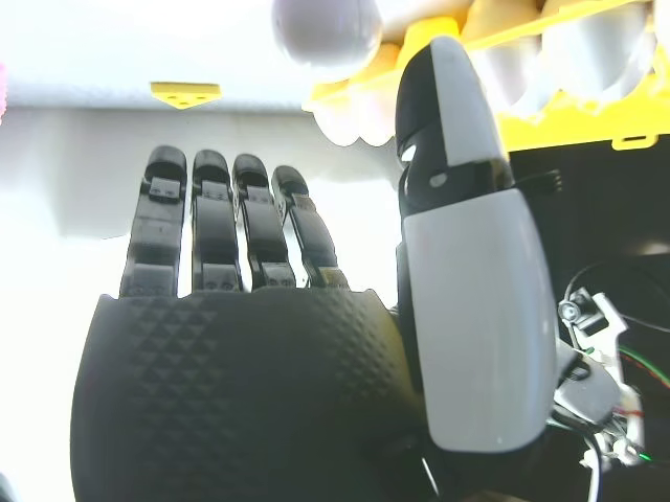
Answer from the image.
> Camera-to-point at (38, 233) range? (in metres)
0.298
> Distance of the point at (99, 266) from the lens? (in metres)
0.333
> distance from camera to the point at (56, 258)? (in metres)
0.309
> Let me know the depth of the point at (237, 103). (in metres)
0.361
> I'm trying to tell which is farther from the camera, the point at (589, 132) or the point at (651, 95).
point at (589, 132)
